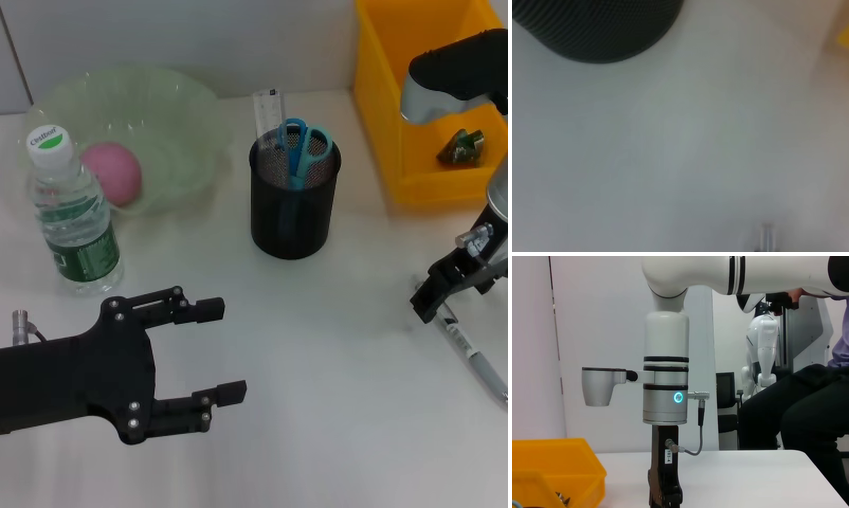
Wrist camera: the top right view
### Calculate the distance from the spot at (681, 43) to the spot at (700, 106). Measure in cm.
Approximately 3cm.

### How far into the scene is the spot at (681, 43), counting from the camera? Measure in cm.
That's 21cm.

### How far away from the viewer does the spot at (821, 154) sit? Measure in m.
It's about 0.20m away.

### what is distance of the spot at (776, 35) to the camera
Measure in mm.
That's 207mm.

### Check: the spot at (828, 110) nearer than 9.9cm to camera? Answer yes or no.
No.

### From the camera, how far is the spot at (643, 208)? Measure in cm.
20cm.

